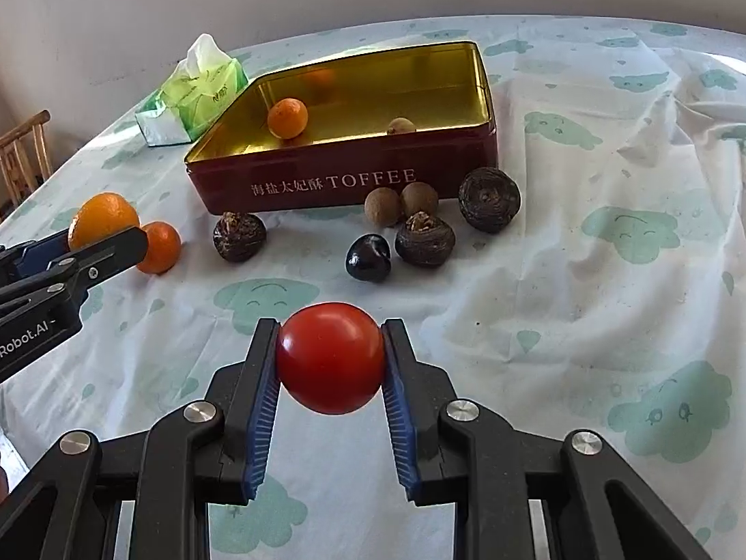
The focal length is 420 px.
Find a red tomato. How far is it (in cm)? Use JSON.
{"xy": [331, 356], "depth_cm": 10.3}
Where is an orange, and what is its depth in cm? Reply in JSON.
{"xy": [107, 212], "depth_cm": 18.9}
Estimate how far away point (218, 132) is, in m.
0.37
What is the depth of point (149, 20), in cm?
105.5
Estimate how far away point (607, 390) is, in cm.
14.5
